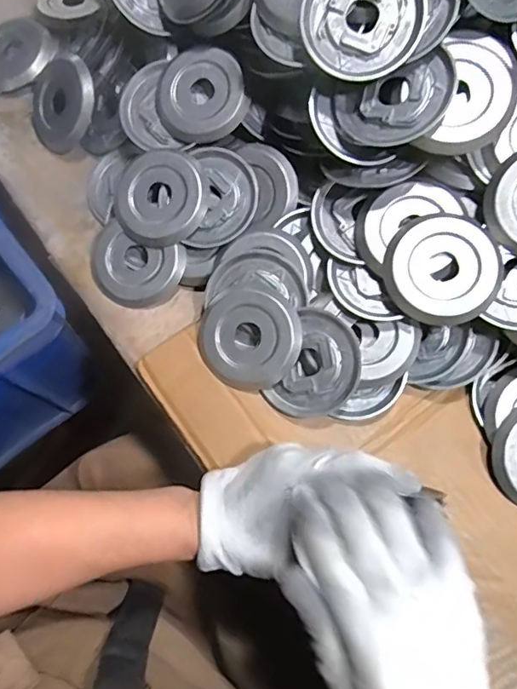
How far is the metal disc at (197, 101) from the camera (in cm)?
44.8
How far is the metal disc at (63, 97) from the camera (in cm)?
48.6
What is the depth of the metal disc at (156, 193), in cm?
44.6
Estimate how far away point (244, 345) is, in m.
0.413
